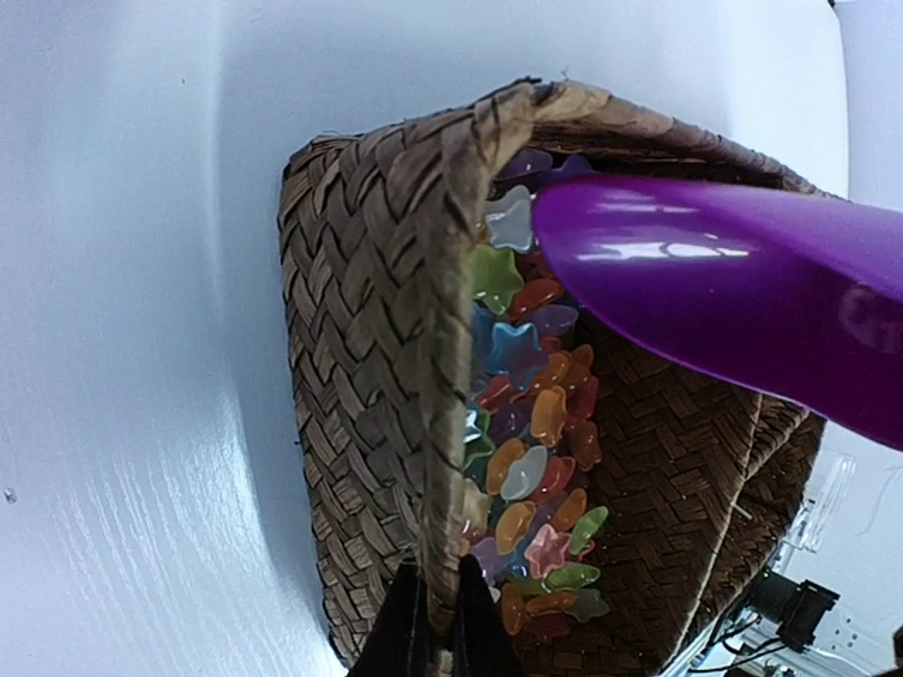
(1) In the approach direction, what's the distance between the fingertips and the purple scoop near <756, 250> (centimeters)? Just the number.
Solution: 2.4
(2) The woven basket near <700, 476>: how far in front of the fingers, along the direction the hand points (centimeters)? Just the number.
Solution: 4.1
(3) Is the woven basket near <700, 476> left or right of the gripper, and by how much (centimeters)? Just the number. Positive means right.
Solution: +8.5
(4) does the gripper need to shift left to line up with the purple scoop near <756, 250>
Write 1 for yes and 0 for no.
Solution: 0
